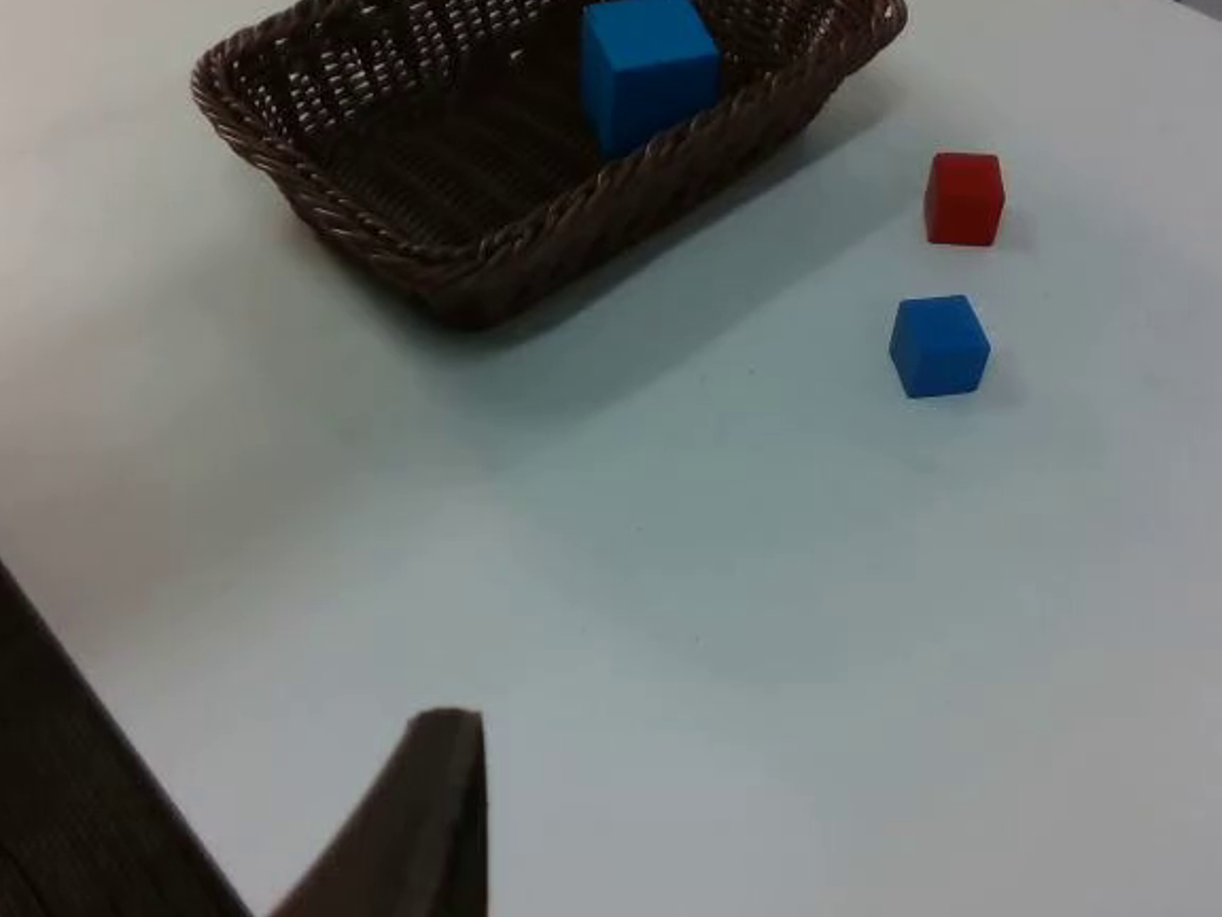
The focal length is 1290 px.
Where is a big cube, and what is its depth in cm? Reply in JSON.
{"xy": [650, 68], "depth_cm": 57.1}
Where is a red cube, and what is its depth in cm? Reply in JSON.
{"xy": [966, 198], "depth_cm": 57.3}
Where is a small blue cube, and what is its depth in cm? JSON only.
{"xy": [938, 344], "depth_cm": 51.1}
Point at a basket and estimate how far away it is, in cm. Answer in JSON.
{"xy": [395, 158], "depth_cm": 61.8}
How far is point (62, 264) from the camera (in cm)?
58.5
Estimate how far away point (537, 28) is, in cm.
67.1
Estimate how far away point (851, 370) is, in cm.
54.0
